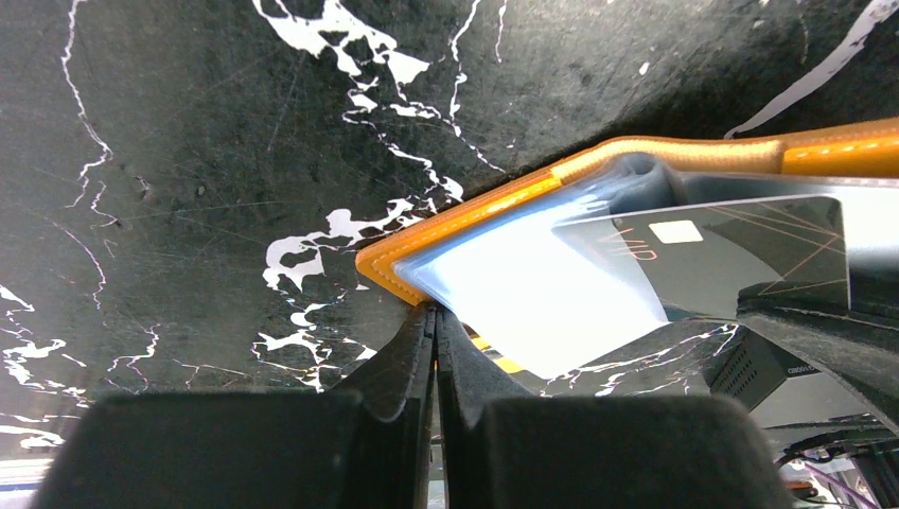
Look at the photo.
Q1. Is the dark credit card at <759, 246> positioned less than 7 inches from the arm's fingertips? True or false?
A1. True.

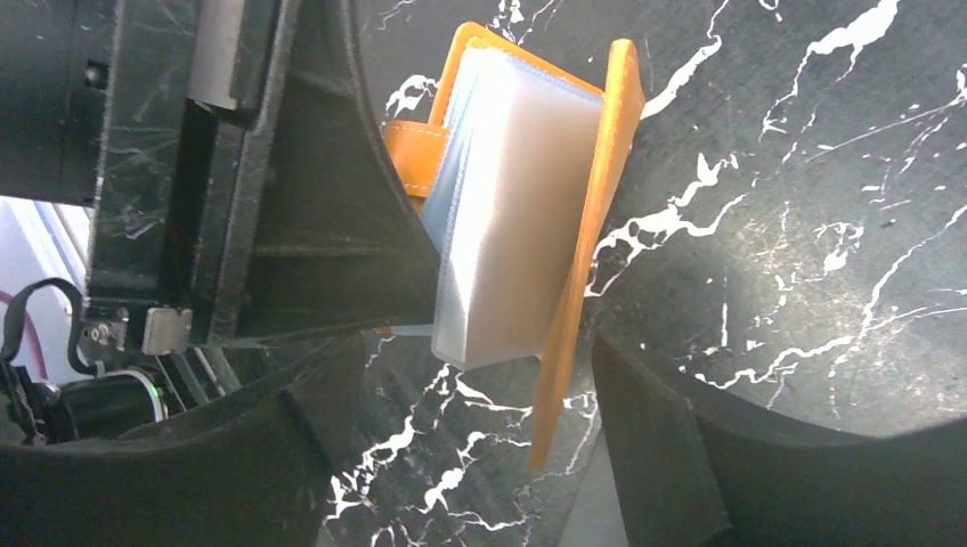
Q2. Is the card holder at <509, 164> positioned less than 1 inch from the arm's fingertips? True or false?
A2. False.

